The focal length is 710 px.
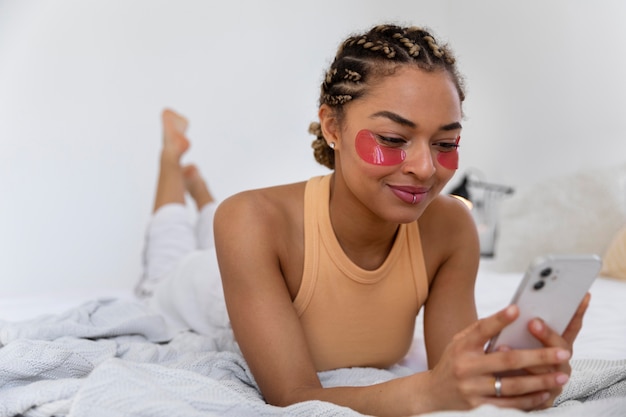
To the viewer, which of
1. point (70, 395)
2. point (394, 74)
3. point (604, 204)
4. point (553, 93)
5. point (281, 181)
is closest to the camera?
point (70, 395)

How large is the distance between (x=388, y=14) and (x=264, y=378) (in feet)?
10.3

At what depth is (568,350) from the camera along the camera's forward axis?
30.7 inches

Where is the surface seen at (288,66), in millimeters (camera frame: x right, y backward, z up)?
(-131, -3787, 758)

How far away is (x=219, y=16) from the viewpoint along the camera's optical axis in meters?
3.66

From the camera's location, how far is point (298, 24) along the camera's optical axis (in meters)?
3.80

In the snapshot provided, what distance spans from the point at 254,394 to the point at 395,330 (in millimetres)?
308

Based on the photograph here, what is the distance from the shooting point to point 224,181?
3691 mm

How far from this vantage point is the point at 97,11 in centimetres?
343

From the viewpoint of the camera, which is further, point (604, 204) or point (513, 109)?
point (513, 109)

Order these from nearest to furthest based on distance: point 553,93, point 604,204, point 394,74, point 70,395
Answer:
1. point 70,395
2. point 394,74
3. point 604,204
4. point 553,93

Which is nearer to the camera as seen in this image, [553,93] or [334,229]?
[334,229]

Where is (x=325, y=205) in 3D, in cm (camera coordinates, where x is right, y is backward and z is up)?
(2, -123, 1)

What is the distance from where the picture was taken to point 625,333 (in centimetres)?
148

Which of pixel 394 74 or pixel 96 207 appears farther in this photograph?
pixel 96 207

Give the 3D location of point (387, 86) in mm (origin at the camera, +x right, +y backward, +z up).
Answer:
(110, -1048, 180)

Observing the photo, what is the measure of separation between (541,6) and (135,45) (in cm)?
194

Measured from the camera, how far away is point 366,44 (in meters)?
1.13

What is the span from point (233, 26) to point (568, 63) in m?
1.67

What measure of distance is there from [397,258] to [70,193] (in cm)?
255

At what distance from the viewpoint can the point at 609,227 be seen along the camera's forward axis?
7.93 ft

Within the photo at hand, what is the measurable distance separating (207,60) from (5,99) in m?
0.99

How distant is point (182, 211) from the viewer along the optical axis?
87.9 inches
